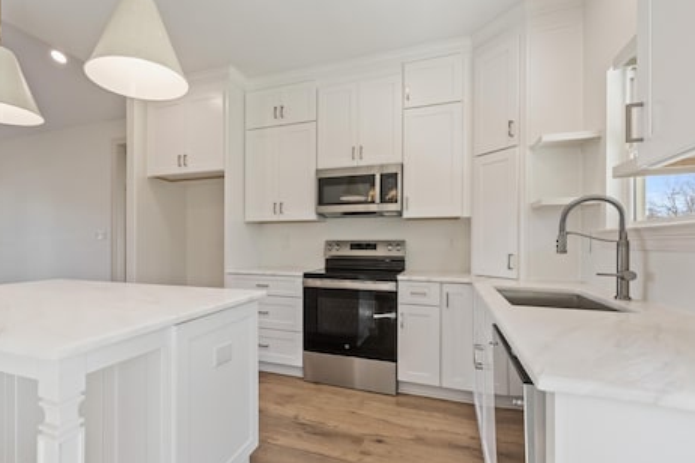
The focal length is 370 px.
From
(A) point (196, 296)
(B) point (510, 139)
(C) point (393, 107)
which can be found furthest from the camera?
(C) point (393, 107)

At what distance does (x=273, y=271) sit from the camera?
3217mm

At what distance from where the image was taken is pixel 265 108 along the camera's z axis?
3551 mm

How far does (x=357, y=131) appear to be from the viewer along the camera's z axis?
330 centimetres

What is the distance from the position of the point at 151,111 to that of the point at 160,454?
339 centimetres

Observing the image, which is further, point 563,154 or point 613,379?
point 563,154

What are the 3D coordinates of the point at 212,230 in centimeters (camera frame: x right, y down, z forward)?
(-161, -1, 415)

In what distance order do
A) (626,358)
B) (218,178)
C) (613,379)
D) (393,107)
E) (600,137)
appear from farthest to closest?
(218,178), (393,107), (600,137), (626,358), (613,379)

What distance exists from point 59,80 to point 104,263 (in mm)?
2249

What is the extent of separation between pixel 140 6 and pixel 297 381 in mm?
2755

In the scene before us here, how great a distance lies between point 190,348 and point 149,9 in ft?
4.50

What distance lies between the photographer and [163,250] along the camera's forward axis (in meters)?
3.80

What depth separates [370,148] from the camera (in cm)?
327

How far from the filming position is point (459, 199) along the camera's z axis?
304 centimetres

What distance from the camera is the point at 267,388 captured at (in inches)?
112

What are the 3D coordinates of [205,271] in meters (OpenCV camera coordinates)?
(-1.71, 0.47, 4.17)

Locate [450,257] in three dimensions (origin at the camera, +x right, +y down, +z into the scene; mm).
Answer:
(877, 233, 3378)

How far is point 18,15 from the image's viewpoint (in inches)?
104

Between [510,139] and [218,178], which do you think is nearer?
[510,139]

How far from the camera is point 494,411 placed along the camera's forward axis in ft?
4.74

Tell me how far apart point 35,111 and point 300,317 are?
2.30 meters

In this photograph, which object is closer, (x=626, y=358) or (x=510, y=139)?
(x=626, y=358)

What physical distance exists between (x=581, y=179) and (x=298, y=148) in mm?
2191
